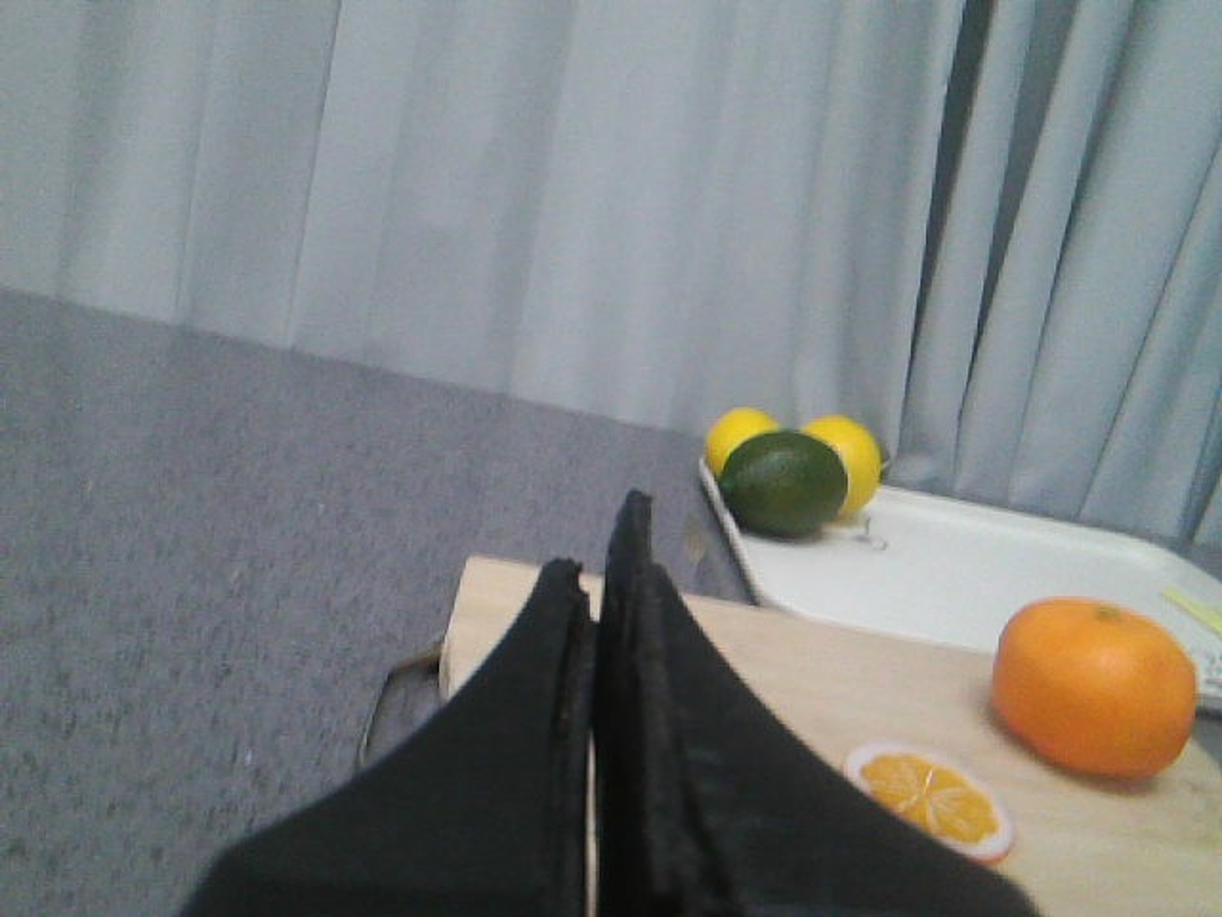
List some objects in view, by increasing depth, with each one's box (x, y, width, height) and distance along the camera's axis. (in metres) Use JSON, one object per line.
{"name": "wooden cutting board", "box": [441, 556, 781, 361], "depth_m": 0.312}
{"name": "orange fruit", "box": [844, 741, 170, 121], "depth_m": 0.317}
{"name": "orange fruit", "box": [991, 598, 206, 180], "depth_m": 0.344}
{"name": "green avocado", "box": [718, 430, 130, 109], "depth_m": 0.555}
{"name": "white tray", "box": [699, 460, 523, 254], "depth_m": 0.593}
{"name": "yellow lemon", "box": [802, 415, 80, 103], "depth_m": 0.622}
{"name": "yellow lemon", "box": [705, 407, 74, 71], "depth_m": 0.637}

